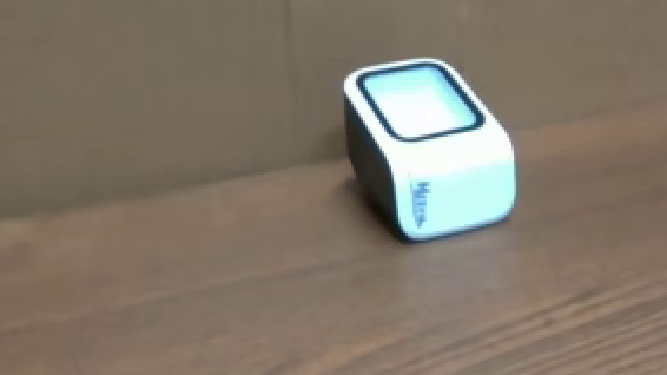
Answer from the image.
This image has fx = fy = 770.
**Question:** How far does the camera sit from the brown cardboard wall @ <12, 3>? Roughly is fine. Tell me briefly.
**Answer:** The brown cardboard wall @ <12, 3> has a depth from the camera of 0.56 m.

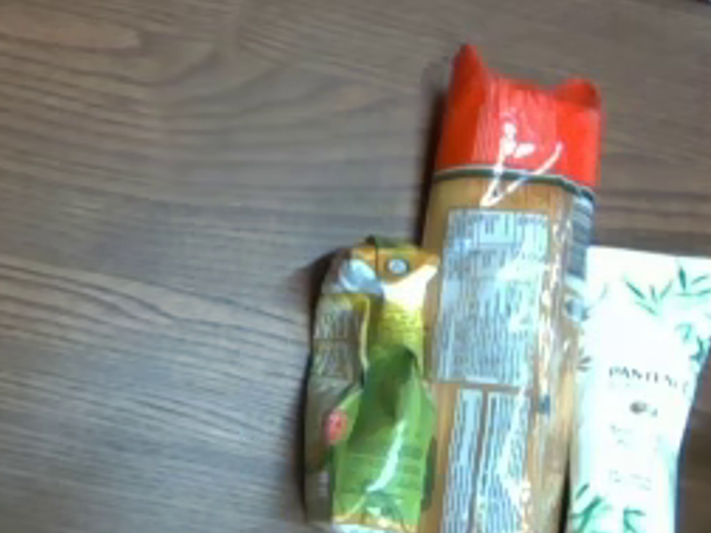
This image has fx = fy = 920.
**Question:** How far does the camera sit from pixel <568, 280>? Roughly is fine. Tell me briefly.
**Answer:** Pixel <568, 280> has a depth from the camera of 0.46 m.

